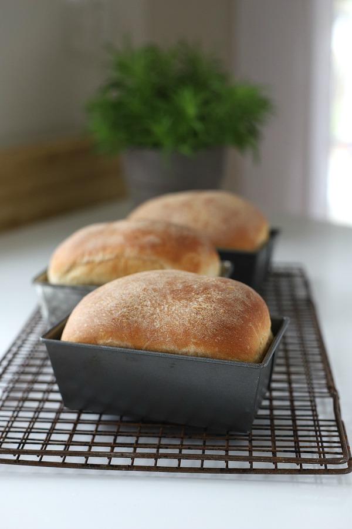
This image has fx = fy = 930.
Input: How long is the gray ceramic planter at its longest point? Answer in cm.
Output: 15.8
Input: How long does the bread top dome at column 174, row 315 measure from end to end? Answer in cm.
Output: 18.6
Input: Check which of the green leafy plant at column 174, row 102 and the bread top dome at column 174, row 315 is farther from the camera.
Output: green leafy plant
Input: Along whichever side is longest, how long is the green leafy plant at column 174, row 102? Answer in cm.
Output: 29.1
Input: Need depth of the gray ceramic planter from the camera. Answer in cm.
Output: 146.9
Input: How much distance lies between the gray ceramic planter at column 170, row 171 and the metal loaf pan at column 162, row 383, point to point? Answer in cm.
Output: 66.6
